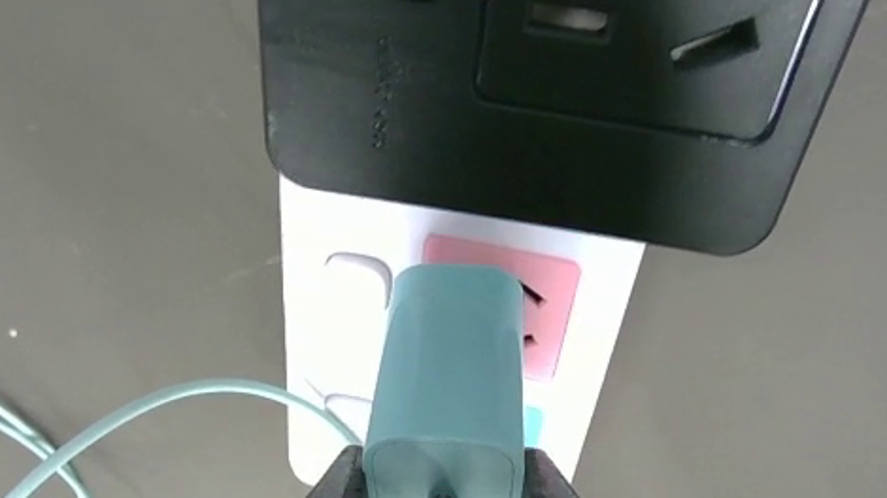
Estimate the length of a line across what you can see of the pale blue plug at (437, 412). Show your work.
Real size ≈ 2.7 cm
Edges: (372, 412), (521, 412)
Size in the image = 521 − 372 = 149 px
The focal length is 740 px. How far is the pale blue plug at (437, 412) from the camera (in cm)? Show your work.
Depth = focal length × real size / size in the image = 740 × 2.7 / 149 = 13.4 cm
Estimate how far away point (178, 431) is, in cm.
25.3
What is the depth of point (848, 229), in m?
0.173
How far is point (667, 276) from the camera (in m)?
0.188
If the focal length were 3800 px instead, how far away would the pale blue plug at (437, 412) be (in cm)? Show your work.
Depth = focal length × real size / size in the image = 3800 × 2.7 / 149 = 68.9 cm
